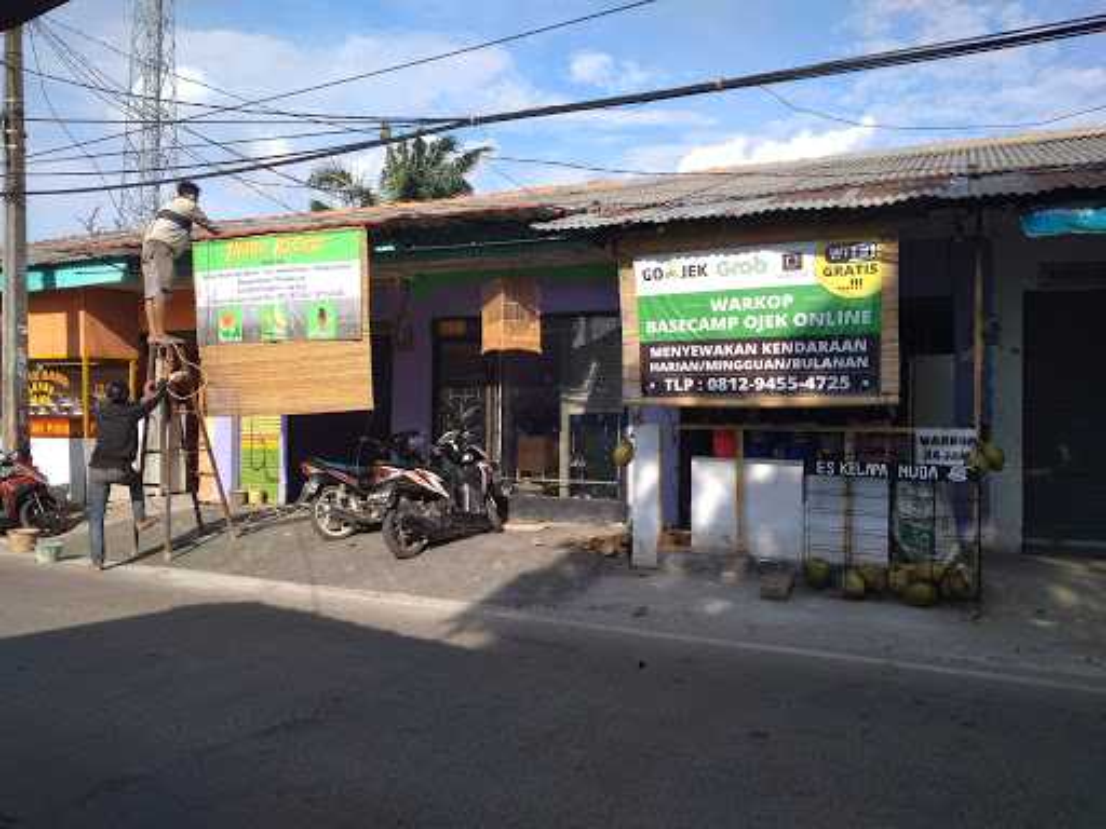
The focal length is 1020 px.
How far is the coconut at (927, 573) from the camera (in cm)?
800.0
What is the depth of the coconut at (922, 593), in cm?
787.5
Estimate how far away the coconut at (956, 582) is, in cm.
788.7
